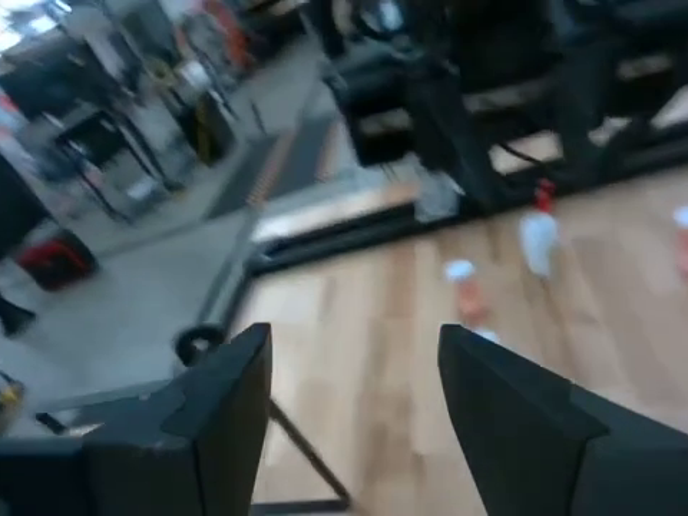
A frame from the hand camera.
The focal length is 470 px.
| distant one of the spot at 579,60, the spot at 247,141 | the spot at 247,141 |
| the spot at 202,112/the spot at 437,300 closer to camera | the spot at 437,300 |
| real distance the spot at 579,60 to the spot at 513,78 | 0.035 meters |
